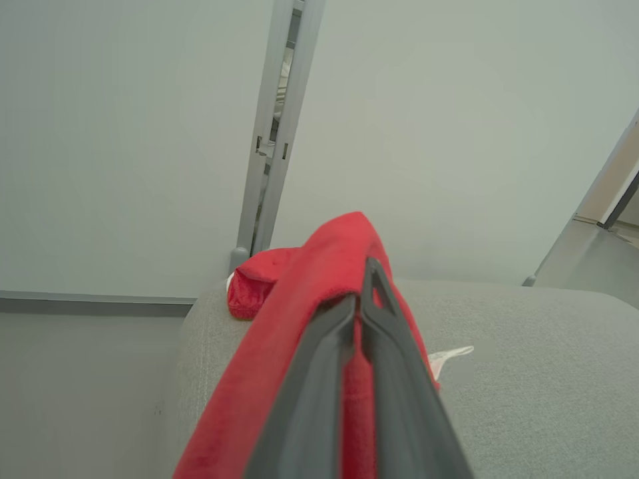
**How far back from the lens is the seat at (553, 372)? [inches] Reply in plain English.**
The depth of the seat at (553, 372) is 17.7 in.

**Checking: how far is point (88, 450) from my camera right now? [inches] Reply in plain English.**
The estimated depth of point (88, 450) from the camera is 21.8 in.

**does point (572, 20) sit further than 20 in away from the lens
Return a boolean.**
true

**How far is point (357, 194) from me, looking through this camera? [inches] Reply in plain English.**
The distance between the lens and point (357, 194) is 32.2 in.

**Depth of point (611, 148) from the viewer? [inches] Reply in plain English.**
Measured from the camera, point (611, 148) is 36.0 in away.

